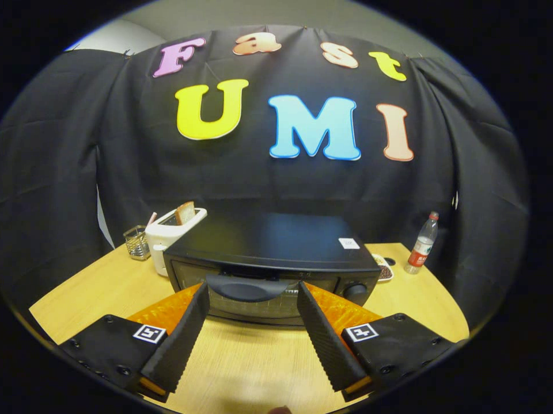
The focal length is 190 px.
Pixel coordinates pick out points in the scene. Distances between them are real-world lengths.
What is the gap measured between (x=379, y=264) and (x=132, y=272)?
2.235ft

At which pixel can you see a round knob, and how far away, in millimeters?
(355, 289), 201 millimeters

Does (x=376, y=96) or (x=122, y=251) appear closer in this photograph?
(x=122, y=251)

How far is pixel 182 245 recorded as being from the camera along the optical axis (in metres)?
0.24

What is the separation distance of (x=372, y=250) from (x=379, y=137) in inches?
20.59

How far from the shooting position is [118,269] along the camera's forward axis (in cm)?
33.1

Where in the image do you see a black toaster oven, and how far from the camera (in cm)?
(269, 244), 27.3 cm

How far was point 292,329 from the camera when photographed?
0.26m

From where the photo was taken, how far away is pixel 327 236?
0.31m

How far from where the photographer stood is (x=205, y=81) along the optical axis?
0.59 m

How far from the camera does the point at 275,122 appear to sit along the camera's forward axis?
0.65 metres

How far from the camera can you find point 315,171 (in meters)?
0.70

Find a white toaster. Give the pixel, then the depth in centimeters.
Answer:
(171, 233), 31.8 centimeters

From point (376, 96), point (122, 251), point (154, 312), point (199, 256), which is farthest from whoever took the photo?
point (376, 96)

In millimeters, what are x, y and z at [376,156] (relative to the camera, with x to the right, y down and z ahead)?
(424, -242, 668)

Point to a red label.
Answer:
(419, 259)

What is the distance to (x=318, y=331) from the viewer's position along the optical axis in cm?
8.5

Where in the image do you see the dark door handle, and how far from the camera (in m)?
[247,286], 0.177 m

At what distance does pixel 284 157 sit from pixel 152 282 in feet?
2.11

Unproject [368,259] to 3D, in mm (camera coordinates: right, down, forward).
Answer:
(131, 83, 229)

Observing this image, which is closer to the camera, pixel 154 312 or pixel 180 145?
pixel 154 312

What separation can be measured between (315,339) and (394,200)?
32.28 inches

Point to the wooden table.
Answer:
(240, 362)
